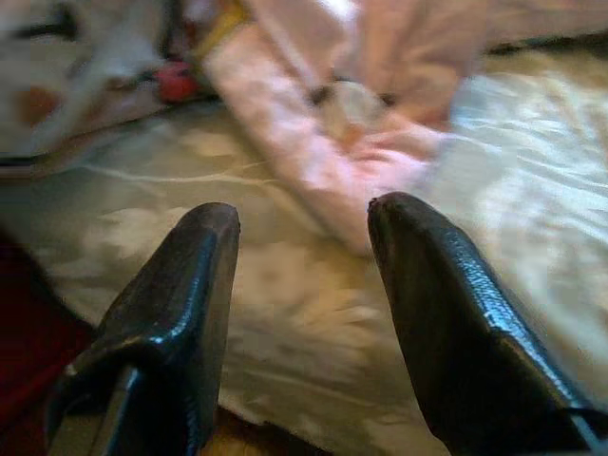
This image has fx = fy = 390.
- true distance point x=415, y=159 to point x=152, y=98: 184 millimeters
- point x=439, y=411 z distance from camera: 69 millimeters
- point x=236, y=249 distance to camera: 99 millimeters
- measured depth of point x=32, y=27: 200 millimeters
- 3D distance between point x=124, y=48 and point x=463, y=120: 227 millimeters
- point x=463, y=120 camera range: 260 millimeters
